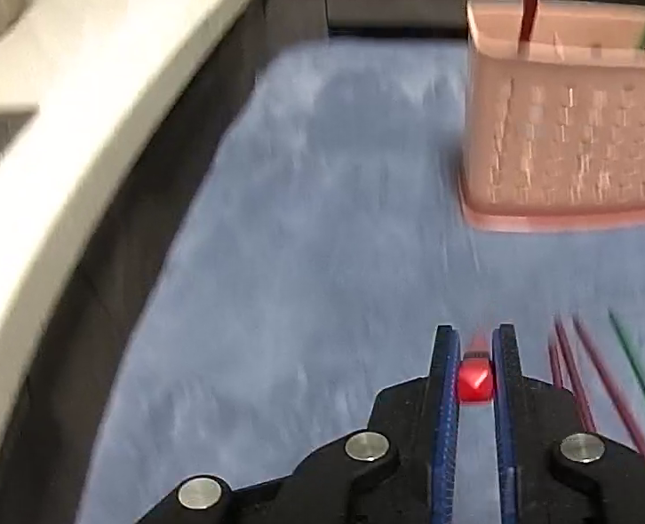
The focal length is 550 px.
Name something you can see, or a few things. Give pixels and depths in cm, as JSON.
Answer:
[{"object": "blue mat", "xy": [314, 262], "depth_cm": 38.5}, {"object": "white L-shaped counter", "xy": [136, 12], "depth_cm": 57.6}, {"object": "pink perforated utensil holder", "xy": [584, 128], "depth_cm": 30.2}]

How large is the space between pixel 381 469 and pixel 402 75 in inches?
19.35

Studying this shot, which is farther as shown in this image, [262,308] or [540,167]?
[262,308]

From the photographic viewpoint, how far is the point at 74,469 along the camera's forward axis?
1.248ft

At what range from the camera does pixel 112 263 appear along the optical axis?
46.0 centimetres

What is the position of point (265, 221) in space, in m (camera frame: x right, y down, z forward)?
(-0.044, -0.030, 0.416)

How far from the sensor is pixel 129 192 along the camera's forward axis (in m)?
0.473

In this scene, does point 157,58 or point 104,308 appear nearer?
point 104,308

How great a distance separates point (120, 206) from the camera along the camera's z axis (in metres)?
0.460

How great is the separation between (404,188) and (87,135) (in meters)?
0.267

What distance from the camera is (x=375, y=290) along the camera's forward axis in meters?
0.362

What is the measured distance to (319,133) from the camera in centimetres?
47.3

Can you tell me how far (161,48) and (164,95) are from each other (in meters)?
0.057

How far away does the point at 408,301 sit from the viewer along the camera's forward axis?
0.354 m

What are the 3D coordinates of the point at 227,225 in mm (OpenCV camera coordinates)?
(-74, -27, 419)

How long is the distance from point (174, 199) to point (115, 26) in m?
0.216

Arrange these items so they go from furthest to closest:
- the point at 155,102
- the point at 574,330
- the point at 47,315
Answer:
the point at 155,102 → the point at 47,315 → the point at 574,330

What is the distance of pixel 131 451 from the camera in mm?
315
